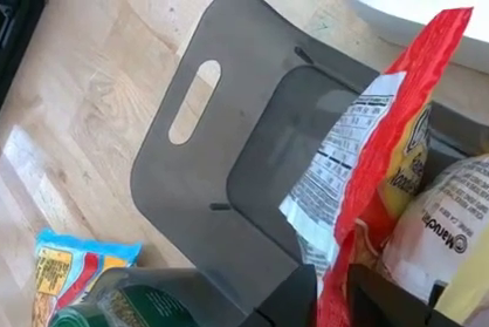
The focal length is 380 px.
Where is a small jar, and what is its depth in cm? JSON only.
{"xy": [136, 322], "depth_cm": 22.6}
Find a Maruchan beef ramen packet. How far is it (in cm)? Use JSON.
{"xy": [344, 204], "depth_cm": 11.2}
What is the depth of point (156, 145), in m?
0.232
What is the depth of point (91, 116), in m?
0.378
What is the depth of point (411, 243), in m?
0.120
